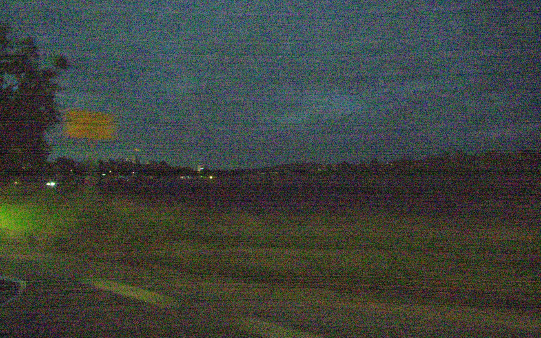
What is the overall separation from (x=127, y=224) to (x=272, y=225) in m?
7.16

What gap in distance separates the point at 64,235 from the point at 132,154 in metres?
2.17

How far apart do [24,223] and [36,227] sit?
58 cm

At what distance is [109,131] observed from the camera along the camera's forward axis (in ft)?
21.8

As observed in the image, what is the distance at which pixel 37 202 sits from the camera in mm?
6878

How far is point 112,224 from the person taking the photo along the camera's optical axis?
542 centimetres

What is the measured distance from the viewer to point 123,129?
6.77m

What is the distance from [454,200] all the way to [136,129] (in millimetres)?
18504

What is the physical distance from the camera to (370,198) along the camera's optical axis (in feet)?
69.5

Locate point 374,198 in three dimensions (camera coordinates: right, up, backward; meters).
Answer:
(7.99, -1.77, -21.27)

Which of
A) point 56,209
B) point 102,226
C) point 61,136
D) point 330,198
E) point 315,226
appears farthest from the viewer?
point 330,198

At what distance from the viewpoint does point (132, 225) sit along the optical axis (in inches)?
207

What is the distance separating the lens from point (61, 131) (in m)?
6.09

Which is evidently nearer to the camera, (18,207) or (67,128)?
(67,128)

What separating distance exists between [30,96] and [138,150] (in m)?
12.9

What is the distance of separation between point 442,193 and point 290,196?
44.5ft

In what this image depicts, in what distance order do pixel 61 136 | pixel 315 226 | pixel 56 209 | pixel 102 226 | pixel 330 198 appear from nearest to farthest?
pixel 102 226, pixel 61 136, pixel 56 209, pixel 315 226, pixel 330 198

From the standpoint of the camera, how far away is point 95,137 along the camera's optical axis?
644 cm

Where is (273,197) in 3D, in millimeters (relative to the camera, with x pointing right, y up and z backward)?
(247, -2180, -27520)

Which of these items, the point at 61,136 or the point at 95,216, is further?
the point at 61,136

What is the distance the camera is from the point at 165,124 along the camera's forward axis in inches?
282

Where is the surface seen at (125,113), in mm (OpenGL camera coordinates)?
(-3535, 1422, -6747)

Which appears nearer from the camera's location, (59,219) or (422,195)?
(59,219)
